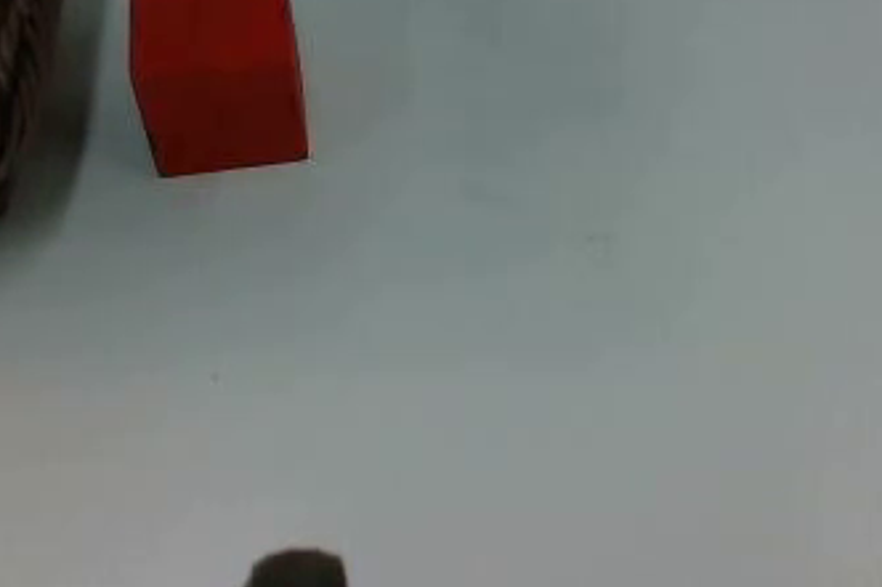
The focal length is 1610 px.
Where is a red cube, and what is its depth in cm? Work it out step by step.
Location: (213, 46)
Endpoints: (131, 75), (297, 54)
Size in pixels = √((297 - 131)² + (75 - 54)²) = 167 px
Physical size ≈ 5.0 cm
Depth = focal length · physical size / size in pixels = 1610 · 5.0 / 167 = 48.2 cm
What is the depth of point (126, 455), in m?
0.454
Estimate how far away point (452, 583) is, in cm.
42.3
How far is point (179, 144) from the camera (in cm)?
50.6
